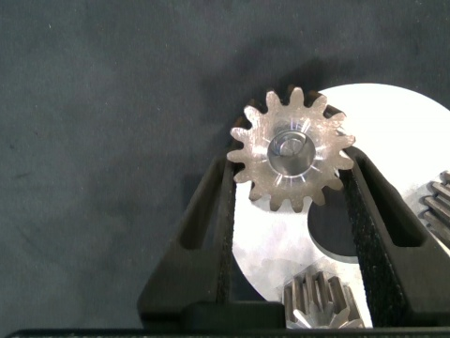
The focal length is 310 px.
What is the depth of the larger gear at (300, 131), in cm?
10.4
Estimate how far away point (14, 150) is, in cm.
17.1
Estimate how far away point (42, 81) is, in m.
0.16
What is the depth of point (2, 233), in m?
0.18
